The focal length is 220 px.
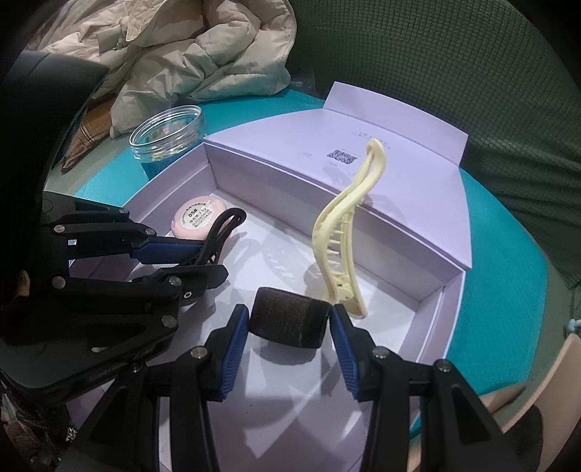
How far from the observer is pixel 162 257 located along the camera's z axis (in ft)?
0.411

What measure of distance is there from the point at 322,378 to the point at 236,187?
171 mm

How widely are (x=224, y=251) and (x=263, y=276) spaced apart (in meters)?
0.040

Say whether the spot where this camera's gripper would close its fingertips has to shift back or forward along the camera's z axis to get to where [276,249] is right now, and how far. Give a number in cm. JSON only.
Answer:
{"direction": "forward", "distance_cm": 4.8}

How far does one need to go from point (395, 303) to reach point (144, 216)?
0.706 ft

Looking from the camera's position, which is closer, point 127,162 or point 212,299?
point 212,299

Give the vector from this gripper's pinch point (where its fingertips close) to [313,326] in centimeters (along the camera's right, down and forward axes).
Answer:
(1.3, 0.4, -2.2)

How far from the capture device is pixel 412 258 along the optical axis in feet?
0.423

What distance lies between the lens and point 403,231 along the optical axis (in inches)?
4.76

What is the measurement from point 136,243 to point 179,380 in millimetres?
84

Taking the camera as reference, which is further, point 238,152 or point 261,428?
point 238,152

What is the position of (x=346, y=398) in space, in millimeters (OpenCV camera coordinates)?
(41, 102, 121)

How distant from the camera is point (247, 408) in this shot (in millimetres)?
117

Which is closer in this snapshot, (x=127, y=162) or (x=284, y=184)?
(x=284, y=184)

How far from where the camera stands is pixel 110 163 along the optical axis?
244 millimetres

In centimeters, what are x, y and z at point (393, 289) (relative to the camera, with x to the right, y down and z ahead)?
(8.4, 3.4, 15.9)

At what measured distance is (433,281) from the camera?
5.08 inches

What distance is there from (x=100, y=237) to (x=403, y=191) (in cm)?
19.5

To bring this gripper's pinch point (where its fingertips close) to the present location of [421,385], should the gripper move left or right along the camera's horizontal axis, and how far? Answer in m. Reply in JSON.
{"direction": "right", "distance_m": 0.048}

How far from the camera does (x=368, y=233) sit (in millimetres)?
139

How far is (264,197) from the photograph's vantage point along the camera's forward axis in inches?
7.21

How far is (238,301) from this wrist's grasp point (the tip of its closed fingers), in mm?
44

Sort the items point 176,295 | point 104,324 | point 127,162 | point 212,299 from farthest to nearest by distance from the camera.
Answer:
1. point 127,162
2. point 212,299
3. point 176,295
4. point 104,324

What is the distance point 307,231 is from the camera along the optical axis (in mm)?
180

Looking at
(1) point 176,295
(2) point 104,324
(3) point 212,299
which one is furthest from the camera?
(3) point 212,299

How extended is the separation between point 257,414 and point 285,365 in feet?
0.133

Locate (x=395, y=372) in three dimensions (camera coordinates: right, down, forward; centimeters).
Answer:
(3.8, 4.4, 6.2)
